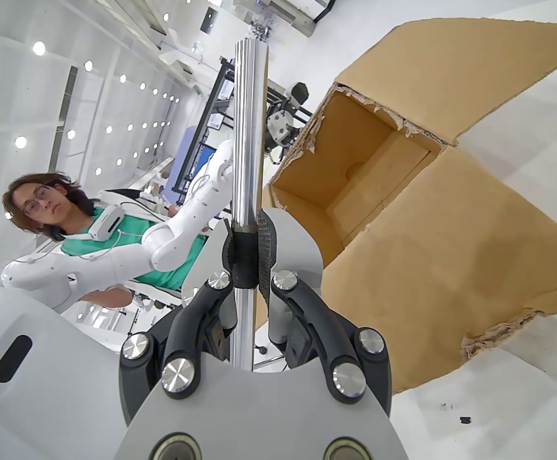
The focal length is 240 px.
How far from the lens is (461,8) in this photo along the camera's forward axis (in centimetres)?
121.7

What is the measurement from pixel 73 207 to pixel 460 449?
125.3cm

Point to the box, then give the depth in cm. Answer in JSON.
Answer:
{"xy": [386, 161], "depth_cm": 45.2}

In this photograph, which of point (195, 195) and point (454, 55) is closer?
point (454, 55)

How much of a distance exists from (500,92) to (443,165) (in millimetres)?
61

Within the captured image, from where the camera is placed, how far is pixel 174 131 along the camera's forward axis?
5644 mm

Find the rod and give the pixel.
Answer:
[247, 128]

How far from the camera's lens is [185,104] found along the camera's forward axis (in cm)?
545.3

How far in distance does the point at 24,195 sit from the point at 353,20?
346.2 centimetres

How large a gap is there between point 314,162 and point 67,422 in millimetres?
556

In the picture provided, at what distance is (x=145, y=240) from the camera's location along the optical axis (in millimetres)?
609

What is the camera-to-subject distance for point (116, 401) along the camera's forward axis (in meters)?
0.341

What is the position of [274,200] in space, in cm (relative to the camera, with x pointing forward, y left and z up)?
(45.6, 1.6, 5.4)

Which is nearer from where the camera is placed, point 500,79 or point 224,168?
point 500,79

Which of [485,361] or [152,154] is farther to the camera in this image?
[152,154]

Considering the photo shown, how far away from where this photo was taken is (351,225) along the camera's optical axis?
0.489 meters

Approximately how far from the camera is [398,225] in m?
0.189

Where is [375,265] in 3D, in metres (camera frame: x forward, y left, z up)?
(0.200, -0.079, -0.032)

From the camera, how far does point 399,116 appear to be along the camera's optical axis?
0.732 ft
